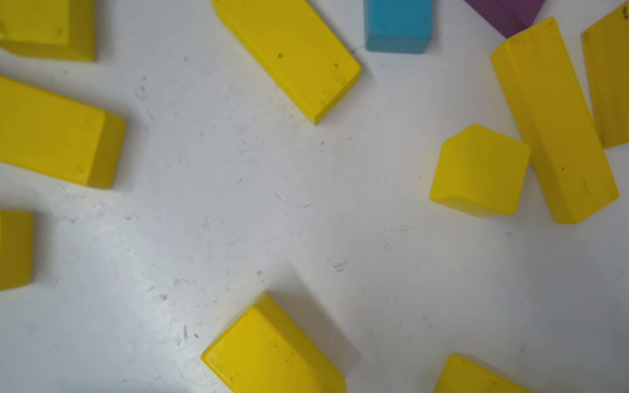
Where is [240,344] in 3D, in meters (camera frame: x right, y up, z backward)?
(-0.030, -0.058, -0.133)

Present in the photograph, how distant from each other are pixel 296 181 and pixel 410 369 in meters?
0.111

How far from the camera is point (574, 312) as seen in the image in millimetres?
170

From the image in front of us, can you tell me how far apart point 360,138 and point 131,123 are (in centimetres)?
10.7

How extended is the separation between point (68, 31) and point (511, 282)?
23.6 centimetres

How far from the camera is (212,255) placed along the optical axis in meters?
0.158

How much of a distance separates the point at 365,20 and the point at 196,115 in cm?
9.2

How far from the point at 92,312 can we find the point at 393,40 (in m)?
0.183

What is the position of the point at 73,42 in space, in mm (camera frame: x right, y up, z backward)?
(-98, 57, -149)

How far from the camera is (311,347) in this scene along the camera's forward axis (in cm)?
15.3

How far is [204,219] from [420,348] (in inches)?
5.00

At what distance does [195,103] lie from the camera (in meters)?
0.163

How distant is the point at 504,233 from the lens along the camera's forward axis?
0.559 ft

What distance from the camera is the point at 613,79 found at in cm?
16.2

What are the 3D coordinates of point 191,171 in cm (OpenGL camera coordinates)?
(-5.7, 1.0, -16.0)

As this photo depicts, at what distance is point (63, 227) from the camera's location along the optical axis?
153 millimetres

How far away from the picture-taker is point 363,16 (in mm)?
171

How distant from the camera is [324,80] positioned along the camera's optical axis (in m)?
0.155
